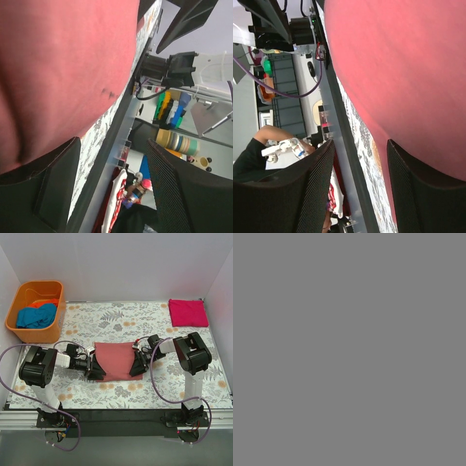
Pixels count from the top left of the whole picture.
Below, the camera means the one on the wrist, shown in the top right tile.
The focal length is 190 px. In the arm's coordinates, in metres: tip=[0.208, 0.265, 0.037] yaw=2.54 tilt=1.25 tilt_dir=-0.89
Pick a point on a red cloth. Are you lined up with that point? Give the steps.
Red cloth: pixel (425, 72)
Spot straight below the gripper: (395, 135)
Error right in the picture ≈ 0.025 m
Error up in the picture ≈ 0.064 m
Picture right, in the arm's axes = (cos(yaw), sin(yaw)) = (cos(2.54), sin(2.54)) = (-0.824, 0.566)
Picture up, in the arm's axes = (-sin(yaw), cos(yaw)) = (-0.566, -0.824)
Move = error right × picture right + error up × picture up = 0.025 × (-0.824, 0.566) + 0.064 × (-0.566, -0.824) = (-0.057, -0.039) m
New position = tip + move = (0.208, 0.265) + (-0.057, -0.039) = (0.151, 0.226) m
Distance to move = √((-0.057)² + (-0.039)²) = 0.069 m
Lined up (within 0.02 m)? 0.069 ≥ 0.02, so no
